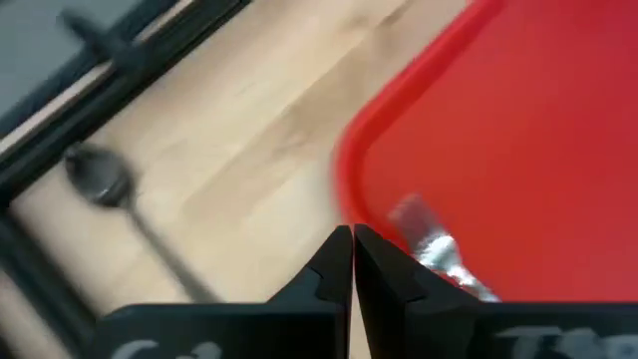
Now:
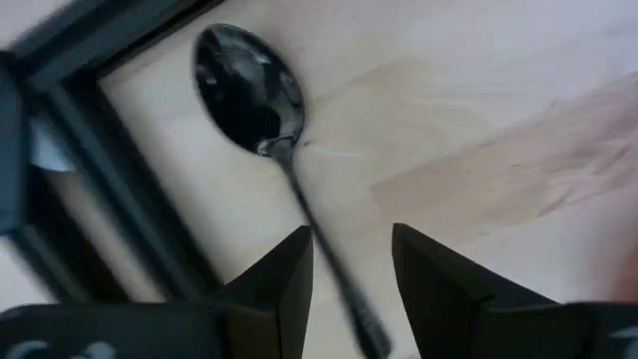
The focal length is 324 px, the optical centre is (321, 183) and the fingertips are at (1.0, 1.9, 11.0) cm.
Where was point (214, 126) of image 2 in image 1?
[82, 200]
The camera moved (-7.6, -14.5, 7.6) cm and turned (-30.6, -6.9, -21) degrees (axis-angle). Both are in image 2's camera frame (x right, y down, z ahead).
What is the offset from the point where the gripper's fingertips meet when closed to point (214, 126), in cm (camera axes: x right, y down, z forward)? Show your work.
Match in image 1: (82, 200)
Lens distortion: small
Corrected for the turn = (82, 200) rotated by (30.6, 6.9, 21) degrees = (142, -73)
Parallax in y = -73 - 126 = -199 px
Pixels from centre = -73 - 183 = -256 px
Depth = (focal length * move down - pixels from centre * move ahead) / parallax = (324 * (-14.5) - (-256) * 7.6) / (-199) = (-4698 - (-1945.6)) / (-199) = -2752.4 / (-199) = 13.8 cm
Right of the camera = (x - centre x) * depth / focal length = (214 - 321) * 13.8 / 324 = -4.6 cm
Down from the camera = (y - centre y) * depth / focal length = (126 - 183) * 13.8 / 324 = -2.4 cm
Offset = (right, down, depth) - fingertips = (-4.6, -2.4, 13.8) - (1.0, 1.9, 11.0) = (-5.6, -4.3, 2.8) cm
Between the fingers? no
